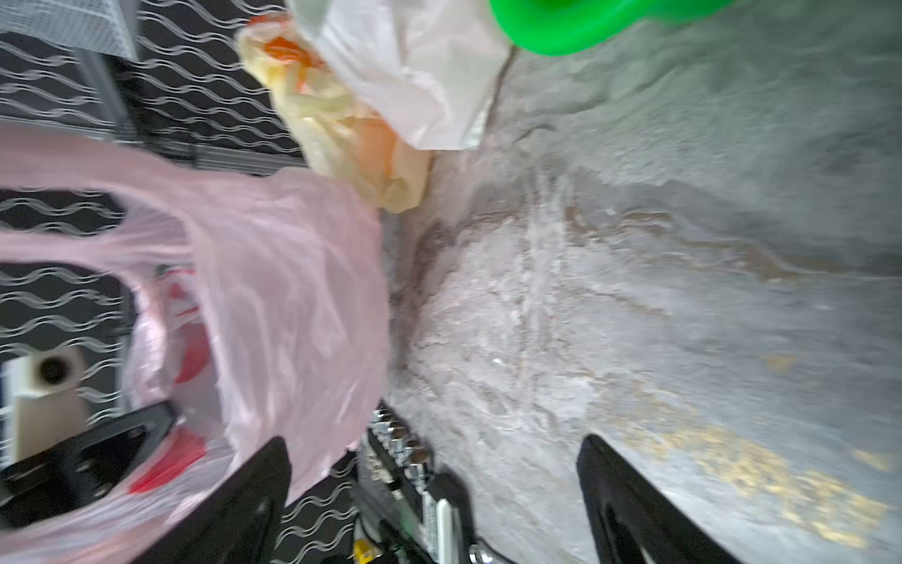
Are the gripper and the white bag at (418, 55) aligned to within 2 inches? Yes or no?
no
Should the hand be moved left or right to match up with the yellowish bag at (352, 145)? Tell me briefly.
Hmm, left.
tcp to the white bag at (418, 55) along the approach axis, how far
Tell me briefly.
Something like 8.4 inches.
Along the direction of approach, how far does the yellowish bag at (352, 145) lie ahead of the tips? Tell me briefly.
It's 12.7 inches.
